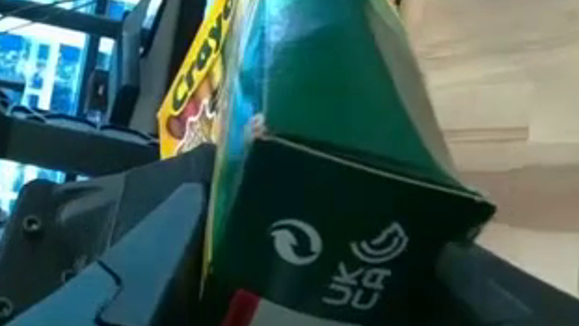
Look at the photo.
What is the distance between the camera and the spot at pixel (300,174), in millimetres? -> 72 millimetres
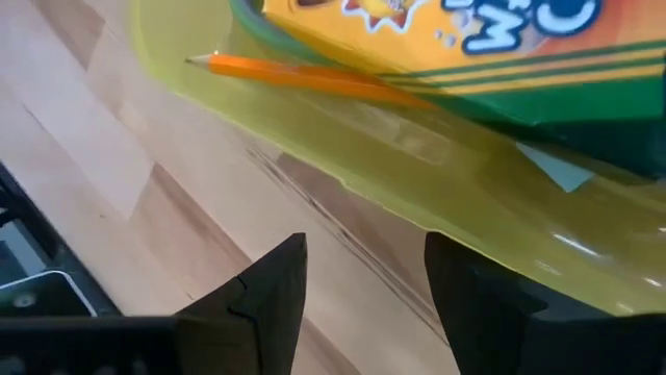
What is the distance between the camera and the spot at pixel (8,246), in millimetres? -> 207 millimetres
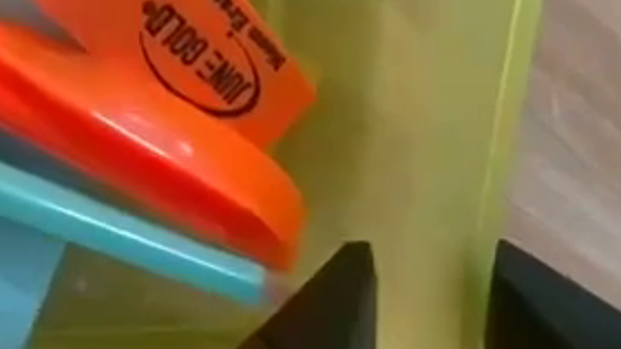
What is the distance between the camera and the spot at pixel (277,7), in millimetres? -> 118 millimetres
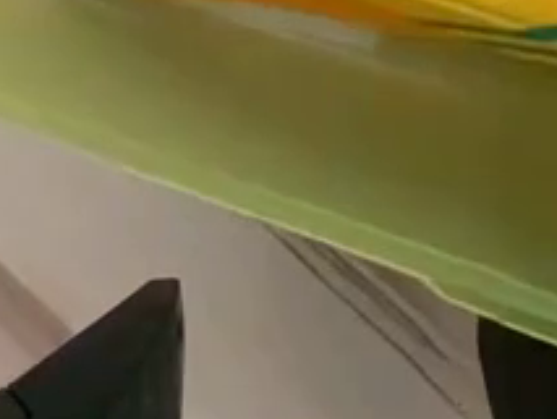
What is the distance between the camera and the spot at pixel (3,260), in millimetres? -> 142 millimetres
